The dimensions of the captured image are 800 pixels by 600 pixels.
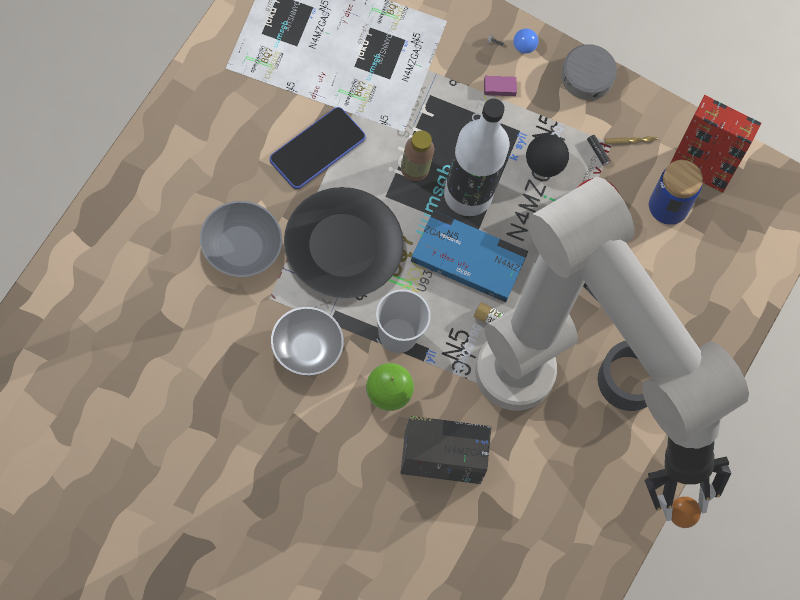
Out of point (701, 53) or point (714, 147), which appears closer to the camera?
point (714, 147)

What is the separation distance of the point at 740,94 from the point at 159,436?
1.62 m

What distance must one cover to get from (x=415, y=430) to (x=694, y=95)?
4.575 feet

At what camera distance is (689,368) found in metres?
2.71

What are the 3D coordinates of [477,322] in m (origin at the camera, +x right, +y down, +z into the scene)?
(0.117, 0.034, 3.287)

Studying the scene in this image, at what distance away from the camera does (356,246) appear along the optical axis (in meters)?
3.31

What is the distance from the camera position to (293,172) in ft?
10.95

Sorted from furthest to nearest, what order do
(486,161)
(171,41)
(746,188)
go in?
1. (171,41)
2. (746,188)
3. (486,161)

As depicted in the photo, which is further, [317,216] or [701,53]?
[701,53]

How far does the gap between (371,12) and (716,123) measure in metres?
0.59

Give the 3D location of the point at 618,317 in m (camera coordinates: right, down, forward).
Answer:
(0.273, 0.022, 2.717)

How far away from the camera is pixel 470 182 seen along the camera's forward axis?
3.23m

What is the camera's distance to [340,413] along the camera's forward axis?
3215 mm

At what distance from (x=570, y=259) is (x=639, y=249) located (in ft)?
2.27

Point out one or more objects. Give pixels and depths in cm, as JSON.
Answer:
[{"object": "ball", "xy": [685, 512], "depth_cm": 290.8}, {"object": "can", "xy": [588, 72], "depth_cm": 341.8}]

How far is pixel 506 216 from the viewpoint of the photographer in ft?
11.00

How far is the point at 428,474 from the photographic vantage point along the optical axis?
3.18 metres

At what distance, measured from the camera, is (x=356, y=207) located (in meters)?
3.33
